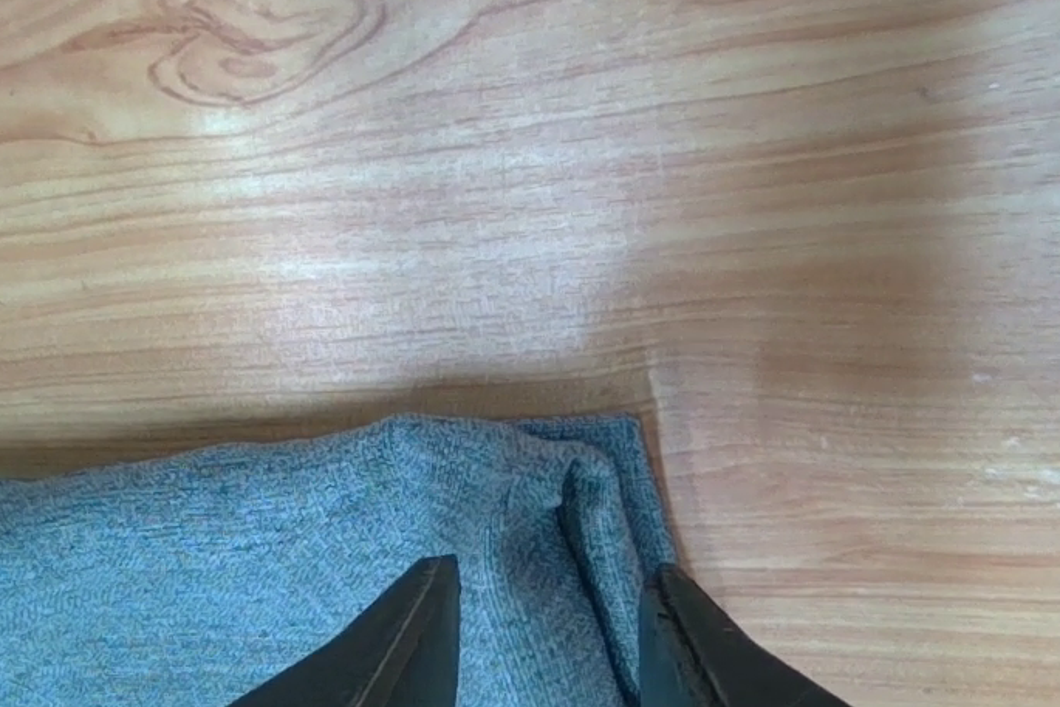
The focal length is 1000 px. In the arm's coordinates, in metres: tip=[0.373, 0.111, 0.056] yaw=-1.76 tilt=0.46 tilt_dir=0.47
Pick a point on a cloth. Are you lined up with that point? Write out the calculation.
Cloth: at (41, 618)
Spot straight below the gripper: (591, 488)
Error right in the image ≈ -0.132 m
Error up in the image ≈ -0.056 m
Image right, in the arm's axes = (cos(yaw), sin(yaw)) = (cos(-1.76), sin(-1.76)) = (-0.188, -0.982)
Image up, in the arm's axes = (-sin(yaw), cos(yaw)) = (0.982, -0.188)
Move = error right × image right + error up × image up = -0.132 × (-0.188, -0.982) + (-0.056) × (0.982, -0.188) = (-0.030, 0.140) m
Target = tip + move = (0.373, 0.111) + (-0.030, 0.140) = (0.343, 0.251) m
Distance to move = √((-0.030)² + 0.140²) = 0.143 m
Lined up (within 0.02 m)? 0.143 ≥ 0.02, so no
